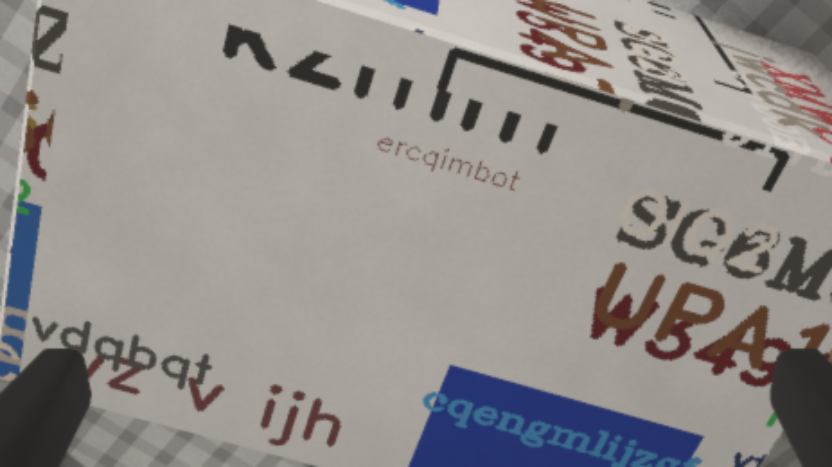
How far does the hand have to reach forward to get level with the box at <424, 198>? 1.7 centimeters
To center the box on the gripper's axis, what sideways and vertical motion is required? 0.1 centimeters left / 1.5 centimeters up
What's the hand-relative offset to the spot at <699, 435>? 3.9 centimeters right / 2.3 centimeters down / 1.5 centimeters forward
